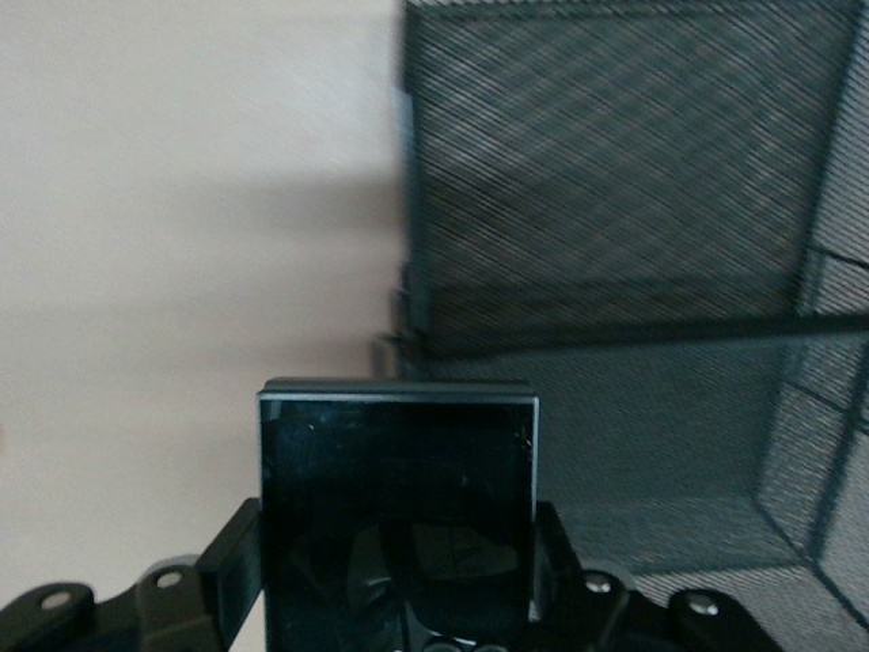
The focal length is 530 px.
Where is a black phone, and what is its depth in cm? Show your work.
Pixel: (399, 499)
Opposite edges: (264, 515), (534, 515)
Size in pixels = 534 - 264 = 270 px
Real size ≈ 7.2 cm
Distance = focal length × real size / size in pixels = 530 × 7.2 / 270 = 14.1 cm
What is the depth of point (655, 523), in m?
0.382
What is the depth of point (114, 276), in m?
0.312
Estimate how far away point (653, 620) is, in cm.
10.5
